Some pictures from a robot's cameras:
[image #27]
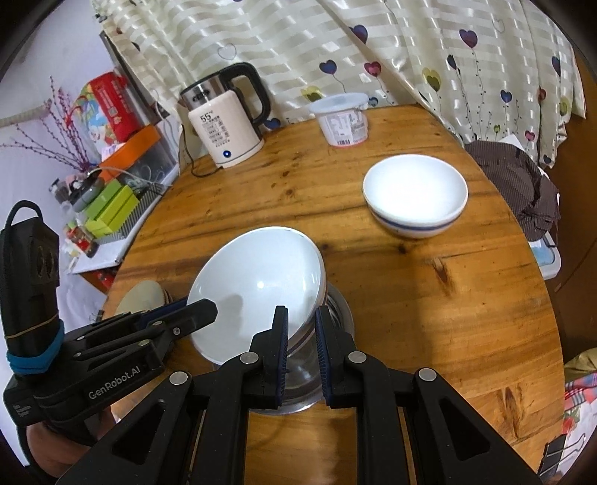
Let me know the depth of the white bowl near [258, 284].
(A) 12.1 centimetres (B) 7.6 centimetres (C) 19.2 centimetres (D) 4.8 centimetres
(C)
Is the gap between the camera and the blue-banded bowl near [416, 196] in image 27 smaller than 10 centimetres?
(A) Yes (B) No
(B)
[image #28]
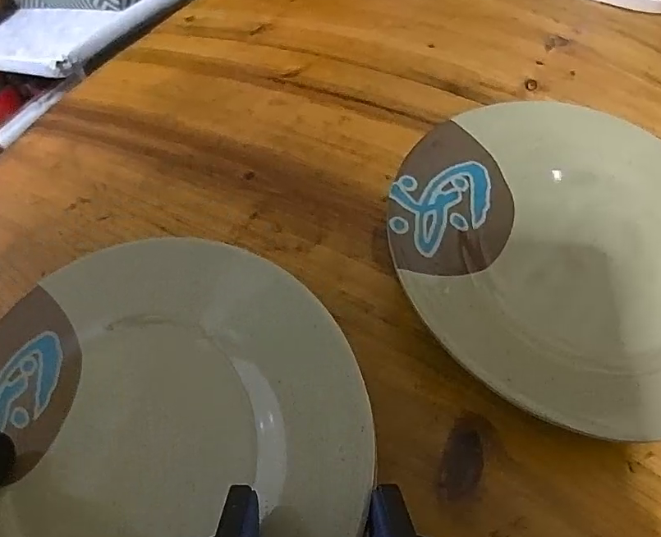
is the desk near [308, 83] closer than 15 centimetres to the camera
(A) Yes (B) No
(B)
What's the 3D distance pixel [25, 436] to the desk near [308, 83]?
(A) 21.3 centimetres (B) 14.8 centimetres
(A)
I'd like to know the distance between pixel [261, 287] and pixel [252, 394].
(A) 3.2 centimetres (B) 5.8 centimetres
(A)
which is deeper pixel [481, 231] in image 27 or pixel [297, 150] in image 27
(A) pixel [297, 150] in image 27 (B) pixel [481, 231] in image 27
(A)
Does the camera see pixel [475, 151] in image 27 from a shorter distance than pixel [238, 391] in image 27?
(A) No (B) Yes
(A)
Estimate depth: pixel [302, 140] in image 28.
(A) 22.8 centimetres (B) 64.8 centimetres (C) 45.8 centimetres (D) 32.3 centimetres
(A)
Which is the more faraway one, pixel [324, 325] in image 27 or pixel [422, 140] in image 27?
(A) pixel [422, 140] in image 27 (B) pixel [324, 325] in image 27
(A)
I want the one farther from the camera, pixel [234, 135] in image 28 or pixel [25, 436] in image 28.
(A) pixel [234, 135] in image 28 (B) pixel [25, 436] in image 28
(A)
